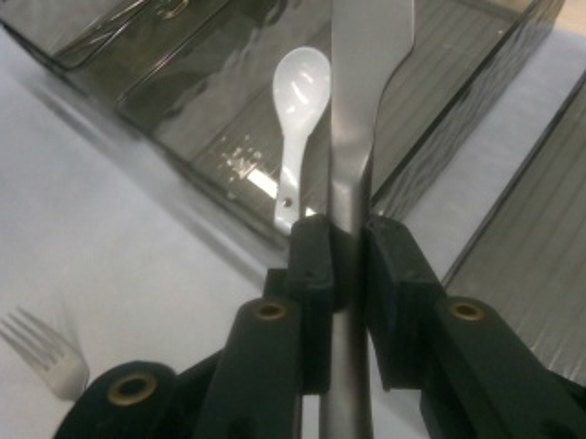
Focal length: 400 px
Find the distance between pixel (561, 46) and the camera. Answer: 27.2 centimetres.
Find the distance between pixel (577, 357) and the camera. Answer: 19.3 centimetres.
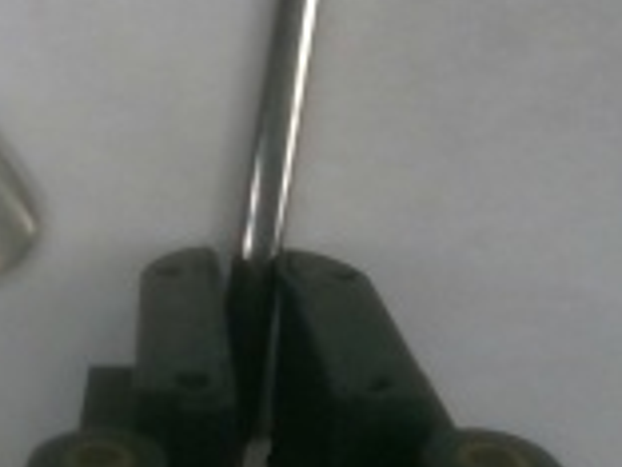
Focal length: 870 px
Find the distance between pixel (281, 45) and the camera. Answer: 10.6 centimetres.
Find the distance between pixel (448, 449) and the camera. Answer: 6.7 centimetres.
